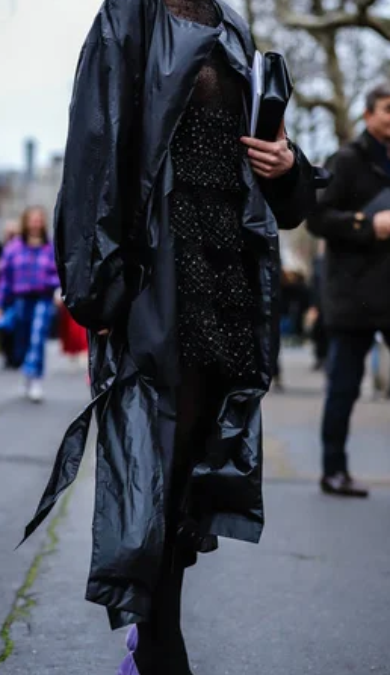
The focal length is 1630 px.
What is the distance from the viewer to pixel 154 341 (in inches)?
140

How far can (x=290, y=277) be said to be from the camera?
30.8 m

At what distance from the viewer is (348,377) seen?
8.00 m

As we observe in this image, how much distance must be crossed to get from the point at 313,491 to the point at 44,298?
7.17 m

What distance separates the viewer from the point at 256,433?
12.2 ft

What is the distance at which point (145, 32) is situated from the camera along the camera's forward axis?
364 centimetres

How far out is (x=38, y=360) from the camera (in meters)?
14.7

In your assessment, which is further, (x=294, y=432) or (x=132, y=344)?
(x=294, y=432)

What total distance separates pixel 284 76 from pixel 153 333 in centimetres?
68

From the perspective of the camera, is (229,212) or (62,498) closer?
(229,212)

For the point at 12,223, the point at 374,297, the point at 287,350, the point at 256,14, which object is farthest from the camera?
the point at 287,350

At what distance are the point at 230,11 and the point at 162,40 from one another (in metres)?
0.35

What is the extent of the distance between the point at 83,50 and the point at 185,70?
0.77 feet

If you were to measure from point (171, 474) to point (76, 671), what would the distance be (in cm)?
96

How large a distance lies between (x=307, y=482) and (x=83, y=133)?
527 centimetres

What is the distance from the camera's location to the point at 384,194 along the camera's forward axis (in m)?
7.82

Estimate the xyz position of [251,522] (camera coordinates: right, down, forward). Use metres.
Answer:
(0.13, 0.42, 3.67)

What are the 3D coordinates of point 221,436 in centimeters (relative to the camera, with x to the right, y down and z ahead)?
(6, 22, 365)

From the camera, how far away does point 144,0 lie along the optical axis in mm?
3634

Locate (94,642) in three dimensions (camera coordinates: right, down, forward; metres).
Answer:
(-0.29, 0.87, 4.69)

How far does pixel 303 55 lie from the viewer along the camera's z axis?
35.3 meters

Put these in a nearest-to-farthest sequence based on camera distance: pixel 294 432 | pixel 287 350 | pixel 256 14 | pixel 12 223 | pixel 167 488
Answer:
1. pixel 167 488
2. pixel 294 432
3. pixel 12 223
4. pixel 256 14
5. pixel 287 350

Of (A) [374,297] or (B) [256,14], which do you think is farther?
(B) [256,14]
